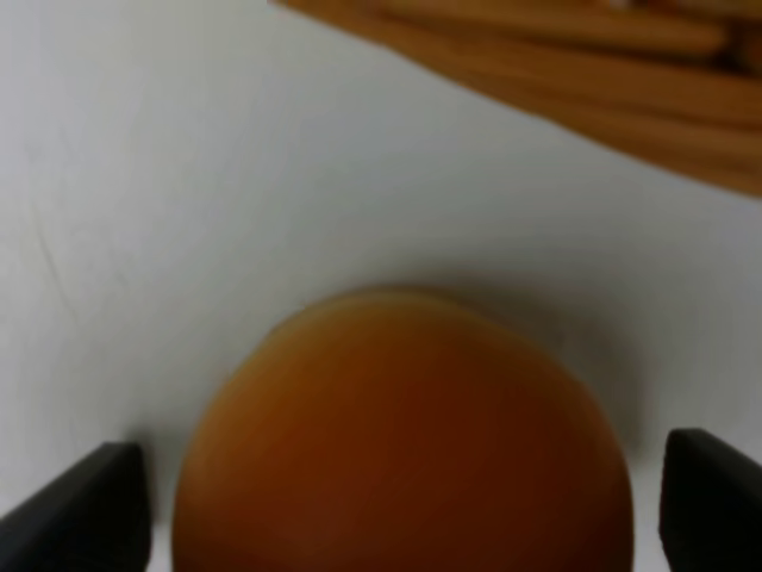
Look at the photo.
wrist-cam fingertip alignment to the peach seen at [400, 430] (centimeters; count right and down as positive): (-0.2, -2.6)
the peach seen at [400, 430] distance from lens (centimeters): 8.6
